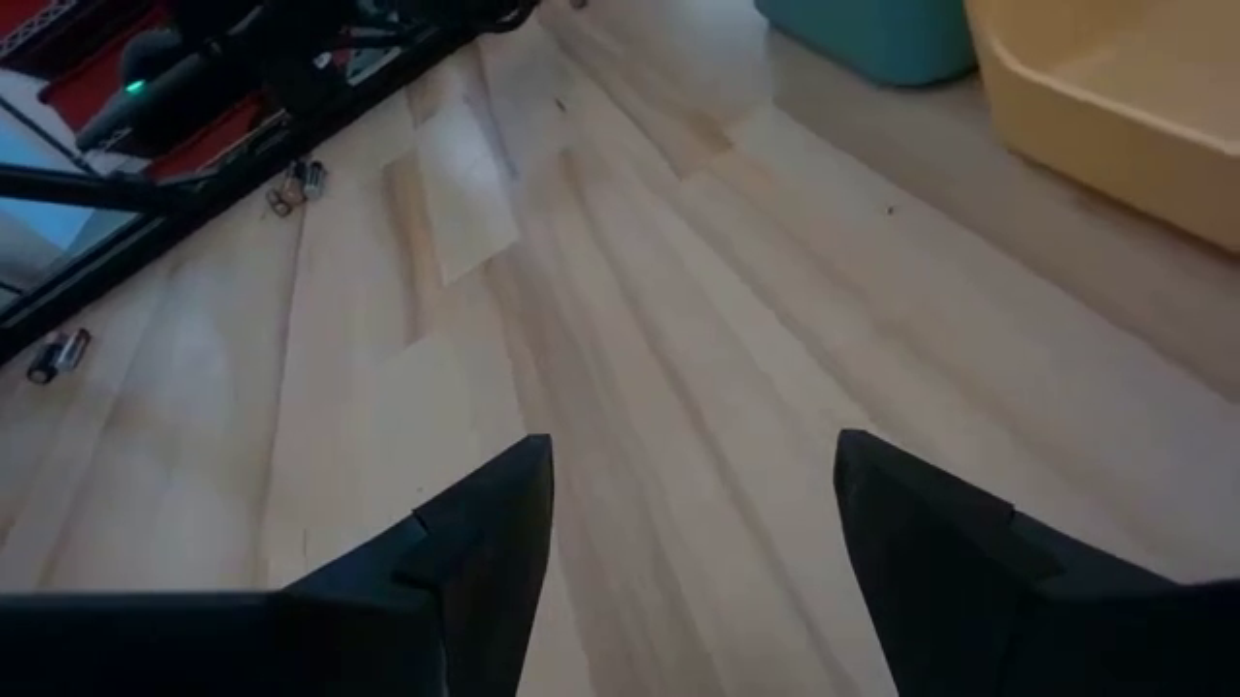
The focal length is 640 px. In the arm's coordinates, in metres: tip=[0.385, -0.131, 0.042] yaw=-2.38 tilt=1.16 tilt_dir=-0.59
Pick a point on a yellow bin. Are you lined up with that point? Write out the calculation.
Yellow bin: at (1109, 70)
Where the gripper would land if it went straight down: (771, 571)
Offset right in the image ~ 0.123 m
Offset up in the image ~ 0.125 m
Image right, in the arm's axes = (cos(yaw), sin(yaw)) = (cos(-2.38), sin(-2.38)) = (-0.724, -0.690)
Image up, in the arm's axes = (-sin(yaw), cos(yaw)) = (0.690, -0.724)
Move = offset right * image right + offset up * image up = 0.123 * (-0.724, -0.690) + 0.125 * (0.690, -0.724) = (-0.003, -0.175) m
Target = tip + move = (0.385, -0.131) + (-0.003, -0.175) = (0.382, -0.306) m
Distance to move = sqrt((-0.003)**2 + (-0.175)**2) = 0.175 m
Lined up (within 0.02 m)? 0.175 >= 0.02, so no
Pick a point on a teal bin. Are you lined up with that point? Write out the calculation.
Teal bin: at (901, 39)
Where the gripper would land if it went straight down: (771, 571)
Offset right in the image ~ 0.076 m
Offset up in the image ~ 0.153 m
Image right, in the arm's axes = (cos(yaw), sin(yaw)) = (cos(-2.38), sin(-2.38)) = (-0.724, -0.690)
Image up, in the arm's axes = (-sin(yaw), cos(yaw)) = (0.690, -0.724)
Move = offset right * image right + offset up * image up = 0.076 * (-0.724, -0.690) + 0.153 * (0.690, -0.724) = (0.051, -0.163) m
Target = tip + move = (0.385, -0.131) + (0.051, -0.163) = (0.436, -0.294) m
Distance to move = sqrt(0.051**2 + (-0.163)**2) = 0.171 m
Lined up (within 0.02 m)? 0.171 >= 0.02, so no
